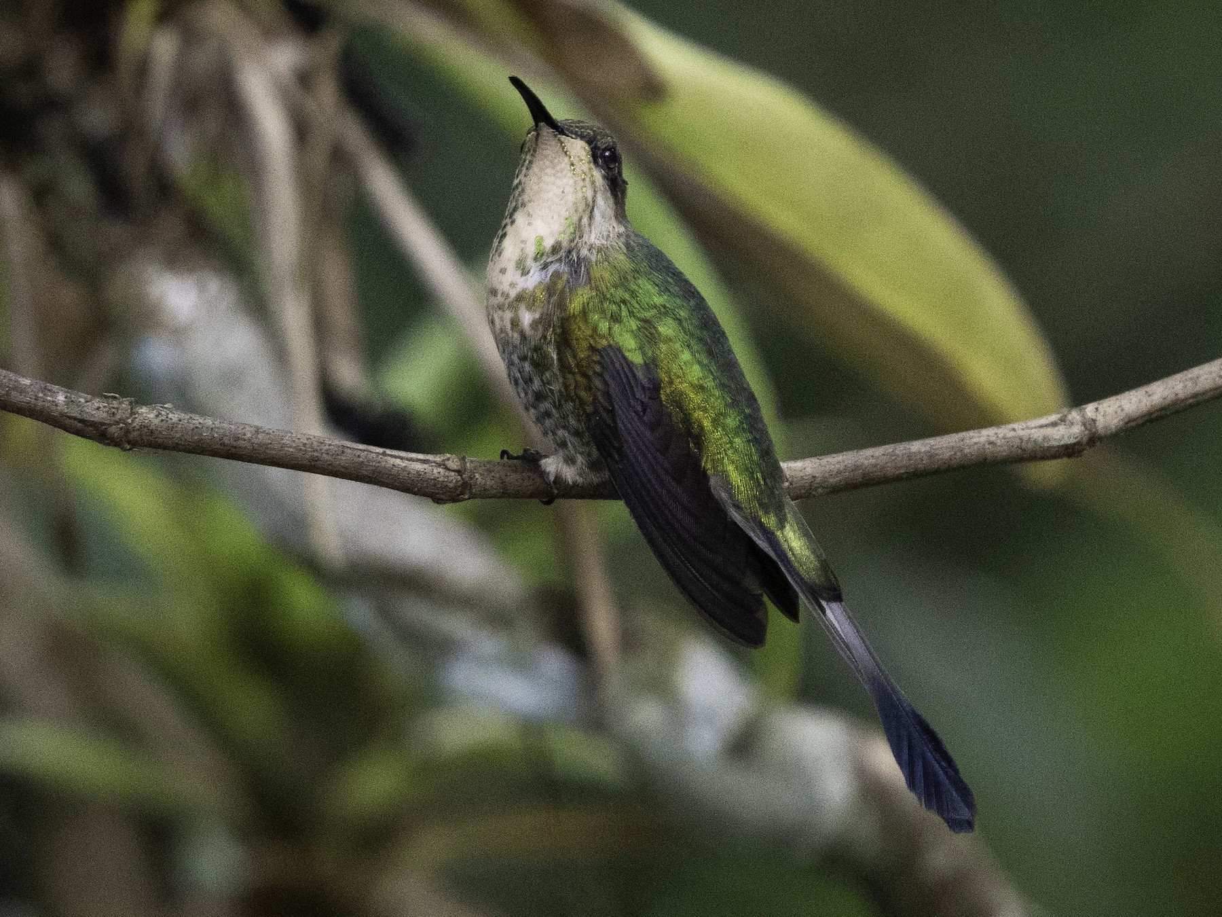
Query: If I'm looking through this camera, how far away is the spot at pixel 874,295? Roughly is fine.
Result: roughly 21 cm
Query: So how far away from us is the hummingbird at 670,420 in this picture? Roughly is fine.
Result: roughly 17 cm
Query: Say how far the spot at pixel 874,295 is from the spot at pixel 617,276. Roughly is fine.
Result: roughly 4 cm
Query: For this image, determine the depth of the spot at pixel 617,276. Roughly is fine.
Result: roughly 18 cm
